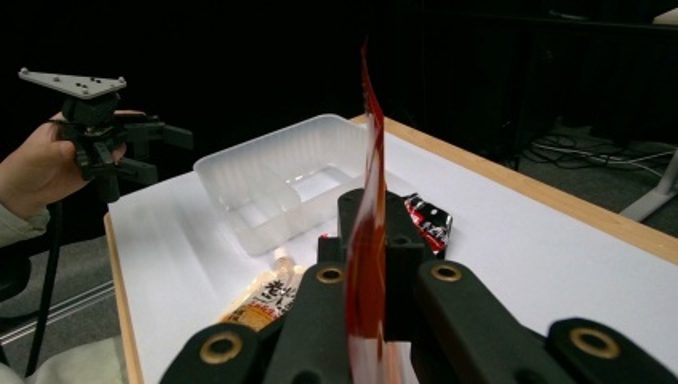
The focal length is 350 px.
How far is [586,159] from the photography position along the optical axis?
1784 mm

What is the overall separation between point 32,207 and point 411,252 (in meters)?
0.519

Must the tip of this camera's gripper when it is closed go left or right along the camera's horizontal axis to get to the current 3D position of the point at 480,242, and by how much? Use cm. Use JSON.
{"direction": "right", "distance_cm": 16.6}

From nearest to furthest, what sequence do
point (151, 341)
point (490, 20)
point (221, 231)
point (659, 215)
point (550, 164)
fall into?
point (151, 341) → point (221, 231) → point (490, 20) → point (659, 215) → point (550, 164)

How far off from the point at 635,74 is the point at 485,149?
79.4 cm

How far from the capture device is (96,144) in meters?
0.395

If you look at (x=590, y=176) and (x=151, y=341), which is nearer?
(x=151, y=341)

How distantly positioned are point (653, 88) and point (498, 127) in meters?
0.771

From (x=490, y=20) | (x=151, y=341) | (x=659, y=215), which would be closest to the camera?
(x=151, y=341)

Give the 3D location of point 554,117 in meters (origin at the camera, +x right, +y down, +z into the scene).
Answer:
(1.246, -0.430, 1.997)

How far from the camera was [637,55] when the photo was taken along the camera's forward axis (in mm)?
1670

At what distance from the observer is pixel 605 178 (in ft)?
5.389

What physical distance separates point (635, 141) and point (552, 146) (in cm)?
41.9

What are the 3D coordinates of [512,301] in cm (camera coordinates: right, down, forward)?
(17.8, 11.2, 35.3)

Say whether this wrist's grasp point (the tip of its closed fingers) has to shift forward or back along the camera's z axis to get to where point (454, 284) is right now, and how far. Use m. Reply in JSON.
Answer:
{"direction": "back", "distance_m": 0.046}

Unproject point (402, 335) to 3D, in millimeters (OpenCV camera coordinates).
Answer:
(15, 33, 80)

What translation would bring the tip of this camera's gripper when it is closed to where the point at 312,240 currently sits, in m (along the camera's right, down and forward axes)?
(-0.043, 0.058, 0.347)

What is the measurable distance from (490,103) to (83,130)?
1681 mm

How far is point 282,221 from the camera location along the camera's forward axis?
43.5 cm

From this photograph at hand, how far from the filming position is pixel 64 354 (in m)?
0.442

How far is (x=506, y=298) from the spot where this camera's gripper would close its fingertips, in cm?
31.3

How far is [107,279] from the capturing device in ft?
4.599

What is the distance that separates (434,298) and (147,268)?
473 millimetres

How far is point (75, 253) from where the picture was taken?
5.043 feet

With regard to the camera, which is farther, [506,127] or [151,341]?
[506,127]

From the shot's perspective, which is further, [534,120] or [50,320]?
[534,120]

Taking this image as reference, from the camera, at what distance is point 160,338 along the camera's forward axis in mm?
359
